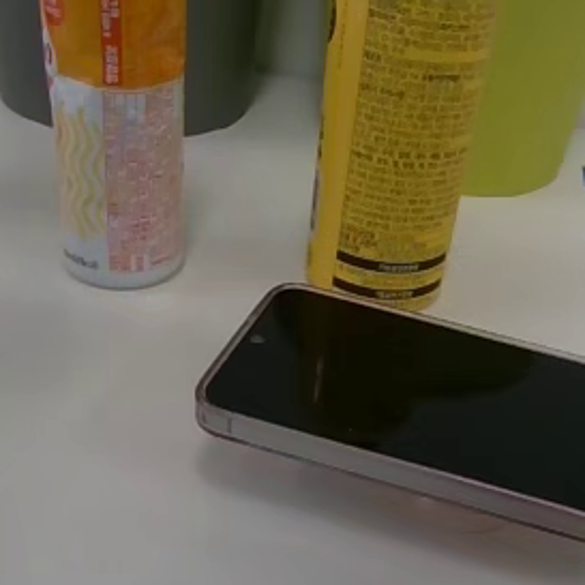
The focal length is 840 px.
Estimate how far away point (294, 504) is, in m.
0.27
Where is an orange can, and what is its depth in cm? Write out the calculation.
Pixel: (116, 101)
Edges: (52, 107), (183, 107)
Span in pixels = 183 - 52 = 131 px
Physical span: about 4.9 cm
Depth = focal length * physical span / span in pixels = 840 * 4.9 / 131 = 31.4 cm
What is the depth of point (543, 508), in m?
0.23
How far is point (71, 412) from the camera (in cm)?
29.2
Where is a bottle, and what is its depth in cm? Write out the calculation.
Pixel: (412, 50)
Edges: (332, 8), (492, 39)
Span in pixels = sqrt((492 - 332)^2 + (39 - 8)^2) = 163 px
Physical span: about 6.1 cm
Depth = focal length * physical span / span in pixels = 840 * 6.1 / 163 = 31.4 cm
